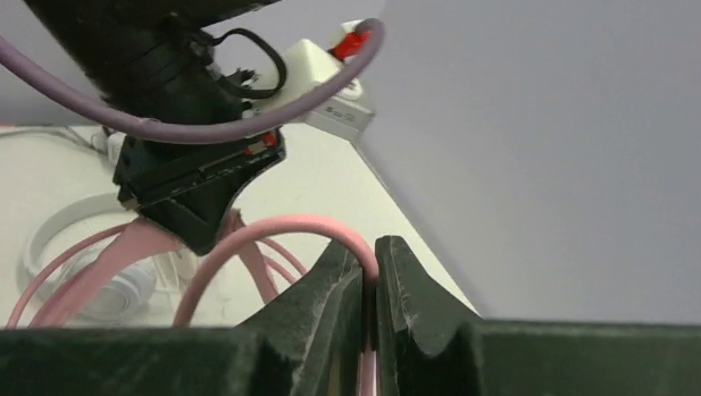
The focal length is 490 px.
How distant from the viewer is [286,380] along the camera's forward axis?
0.158 ft

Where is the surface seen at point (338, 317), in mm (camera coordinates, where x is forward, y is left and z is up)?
(87, 2, -21)

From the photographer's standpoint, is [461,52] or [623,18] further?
[461,52]

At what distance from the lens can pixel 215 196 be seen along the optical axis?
32.5cm

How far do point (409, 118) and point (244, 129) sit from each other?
663 millimetres

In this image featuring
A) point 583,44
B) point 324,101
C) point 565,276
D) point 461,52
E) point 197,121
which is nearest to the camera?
point 324,101

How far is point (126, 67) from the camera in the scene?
24.8 cm

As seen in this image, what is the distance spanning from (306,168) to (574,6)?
49.6 centimetres

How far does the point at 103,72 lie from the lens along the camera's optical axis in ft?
0.81

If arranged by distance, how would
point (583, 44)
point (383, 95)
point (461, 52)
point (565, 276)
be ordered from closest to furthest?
point (583, 44)
point (565, 276)
point (461, 52)
point (383, 95)

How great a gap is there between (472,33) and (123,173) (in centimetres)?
60.8

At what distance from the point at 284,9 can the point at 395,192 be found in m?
0.38

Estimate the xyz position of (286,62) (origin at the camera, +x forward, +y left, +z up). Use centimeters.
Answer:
(29.0, 3.7, 7.9)

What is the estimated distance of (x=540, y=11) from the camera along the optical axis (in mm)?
654

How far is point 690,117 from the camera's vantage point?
52.4 centimetres

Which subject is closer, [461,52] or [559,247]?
[559,247]

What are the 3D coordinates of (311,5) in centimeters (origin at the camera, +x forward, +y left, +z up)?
(82.9, 6.5, 32.7)

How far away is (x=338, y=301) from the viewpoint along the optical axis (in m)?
0.09

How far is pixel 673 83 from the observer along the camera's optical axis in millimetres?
534

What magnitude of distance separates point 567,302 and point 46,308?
60.9cm

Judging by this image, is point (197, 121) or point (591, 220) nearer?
point (197, 121)

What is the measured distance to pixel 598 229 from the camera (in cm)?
62.5

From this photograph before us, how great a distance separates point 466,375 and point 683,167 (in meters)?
0.62
